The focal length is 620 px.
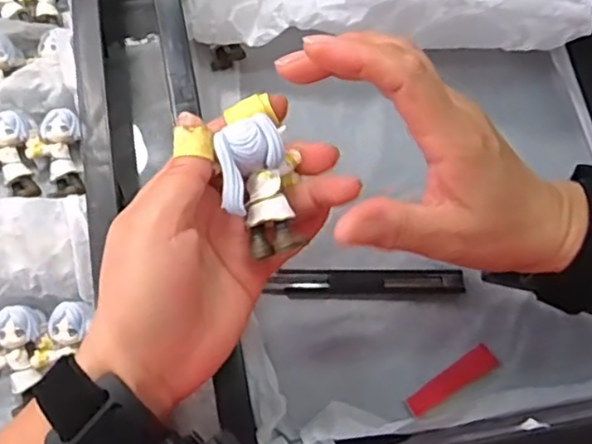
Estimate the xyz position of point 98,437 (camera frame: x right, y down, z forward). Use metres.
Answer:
(-0.074, 0.079, 0.231)

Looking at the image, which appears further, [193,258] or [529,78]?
[529,78]

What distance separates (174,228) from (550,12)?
287 mm

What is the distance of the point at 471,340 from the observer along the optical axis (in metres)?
0.419

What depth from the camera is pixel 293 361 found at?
15.45 inches

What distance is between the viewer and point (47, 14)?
1.411 feet

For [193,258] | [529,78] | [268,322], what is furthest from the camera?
[529,78]

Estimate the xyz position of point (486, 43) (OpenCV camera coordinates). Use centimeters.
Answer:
(13.1, -12.7, 44.6)

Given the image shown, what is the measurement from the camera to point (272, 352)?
15.51 inches

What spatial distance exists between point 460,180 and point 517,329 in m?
0.189

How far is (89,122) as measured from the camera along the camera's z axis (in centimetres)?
34.2

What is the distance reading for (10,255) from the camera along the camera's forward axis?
373 mm

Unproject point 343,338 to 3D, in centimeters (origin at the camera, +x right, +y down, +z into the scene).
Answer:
(2.7, 7.1, 40.3)

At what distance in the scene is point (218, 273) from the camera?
11.13 inches

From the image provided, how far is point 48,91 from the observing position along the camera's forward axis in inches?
16.02

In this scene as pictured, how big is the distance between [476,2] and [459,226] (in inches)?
7.36

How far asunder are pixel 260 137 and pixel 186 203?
0.045 m

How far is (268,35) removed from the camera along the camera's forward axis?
16.60 inches

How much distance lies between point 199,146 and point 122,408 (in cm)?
10.9

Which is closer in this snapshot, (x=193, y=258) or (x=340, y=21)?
(x=193, y=258)

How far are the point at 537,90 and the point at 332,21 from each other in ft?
0.538

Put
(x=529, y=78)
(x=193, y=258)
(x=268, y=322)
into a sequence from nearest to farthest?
(x=193, y=258) → (x=268, y=322) → (x=529, y=78)
